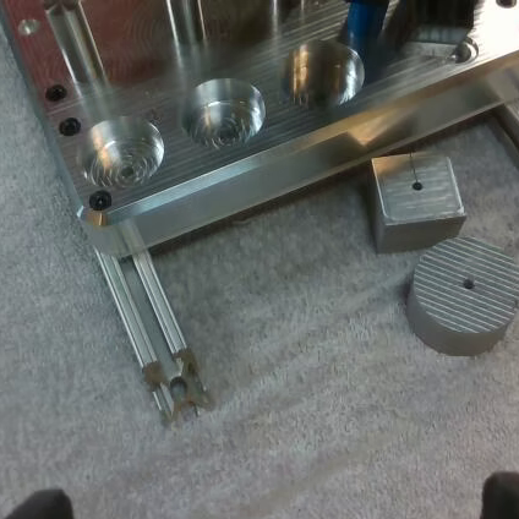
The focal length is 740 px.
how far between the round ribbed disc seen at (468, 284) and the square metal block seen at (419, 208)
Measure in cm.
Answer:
Just about 4.5 cm.
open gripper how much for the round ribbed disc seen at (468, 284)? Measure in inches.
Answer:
1.9 in, roughly.
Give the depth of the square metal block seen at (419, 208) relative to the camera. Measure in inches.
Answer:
Depth: 14.1 in.
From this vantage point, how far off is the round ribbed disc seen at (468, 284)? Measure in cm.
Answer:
Roughly 34.2 cm from the viewpoint.
